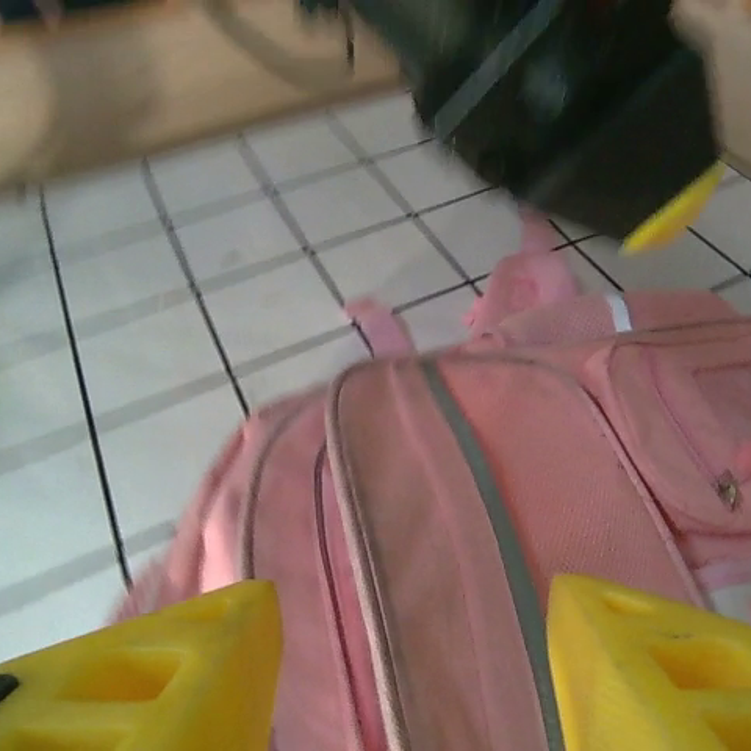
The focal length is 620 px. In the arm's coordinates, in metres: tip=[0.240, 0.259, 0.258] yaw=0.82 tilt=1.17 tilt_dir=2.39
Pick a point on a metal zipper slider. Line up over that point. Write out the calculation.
Metal zipper slider: pixel (728, 485)
Going straight down, the gripper lands: below the picture
Gap right in the picture ≈ 0.161 m
Gap up in the picture ≈ 0.123 m
Picture right, in the arm's axes = (cos(yaw), sin(yaw)) = (cos(0.82), sin(0.82)) = (0.682, 0.731)
Picture up, in the arm's axes = (-sin(yaw), cos(yaw)) = (-0.731, 0.682)
Move = gap right * picture right + gap up * picture up = 0.161 * (0.682, 0.731) + 0.123 * (-0.731, 0.682) = (0.020, 0.202) m
Target = tip + move = (0.240, 0.259) + (0.020, 0.202) = (0.260, 0.461) m
Distance to move = sqrt(0.020^2 + 0.202^2) = 0.203 m
Already lined up (within 0.02 m)? 0.203 >= 0.02, so no
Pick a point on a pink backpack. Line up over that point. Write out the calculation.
Pink backpack: pixel (665, 445)
Going straight down, the gripper lands: below the picture
Gap right in the picture ≈ 0.135 m
Gap up in the picture ≈ 0.147 m
Picture right, in the arm's axes = (cos(yaw), sin(yaw)) = (cos(0.82), sin(0.82)) = (0.682, 0.731)
Picture up, in the arm's axes = (-sin(yaw), cos(yaw)) = (-0.731, 0.682)
Move = gap right * picture right + gap up * picture up = 0.135 * (0.682, 0.731) + 0.147 * (-0.731, 0.682) = (-0.015, 0.199) m
Target = tip + move = (0.240, 0.259) + (-0.015, 0.199) = (0.225, 0.458) m
Distance to move = sqrt((-0.015)^2 + 0.199^2) = 0.200 m
Already lined up (within 0.02 m)? 0.200 >= 0.02, so no
